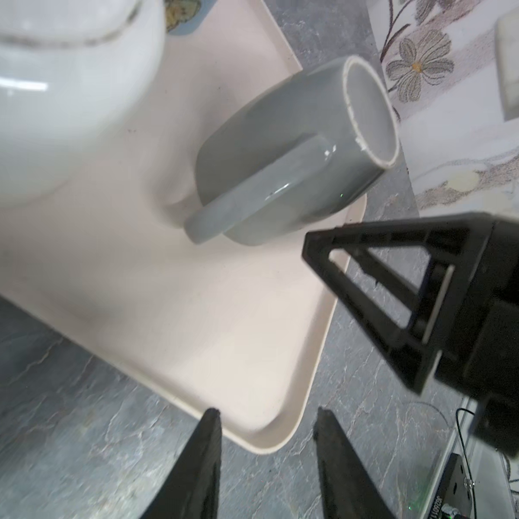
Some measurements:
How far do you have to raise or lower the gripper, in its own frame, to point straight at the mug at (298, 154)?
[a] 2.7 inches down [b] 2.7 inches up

[b]

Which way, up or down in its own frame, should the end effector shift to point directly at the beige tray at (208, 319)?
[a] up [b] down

[b]

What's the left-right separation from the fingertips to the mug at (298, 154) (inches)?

0.5 inches to the right

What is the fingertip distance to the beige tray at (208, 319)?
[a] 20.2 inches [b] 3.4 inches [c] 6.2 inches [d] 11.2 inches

[b]

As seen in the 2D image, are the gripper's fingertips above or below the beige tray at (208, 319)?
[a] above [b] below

[b]

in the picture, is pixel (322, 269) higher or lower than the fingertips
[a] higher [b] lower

[a]

